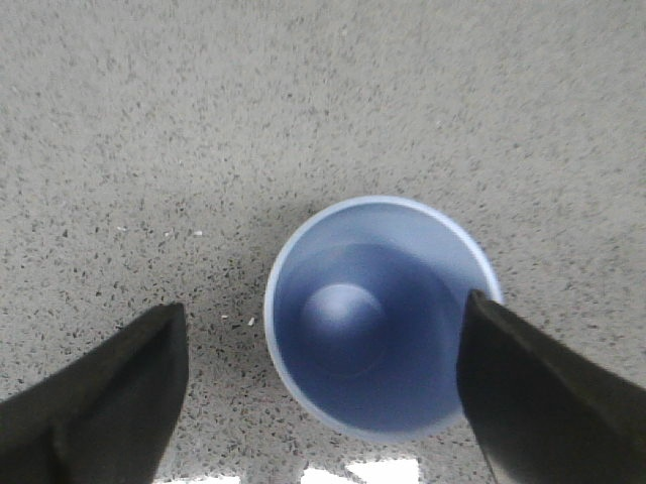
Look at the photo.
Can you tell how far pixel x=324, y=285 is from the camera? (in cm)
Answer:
26.6 cm.
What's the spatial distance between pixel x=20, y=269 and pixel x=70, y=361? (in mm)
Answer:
54 mm.
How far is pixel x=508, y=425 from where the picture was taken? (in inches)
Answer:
3.7 in.
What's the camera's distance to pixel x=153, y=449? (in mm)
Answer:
97 mm.
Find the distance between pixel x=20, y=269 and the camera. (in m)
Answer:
0.253 m.
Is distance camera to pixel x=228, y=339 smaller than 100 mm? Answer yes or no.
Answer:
No.
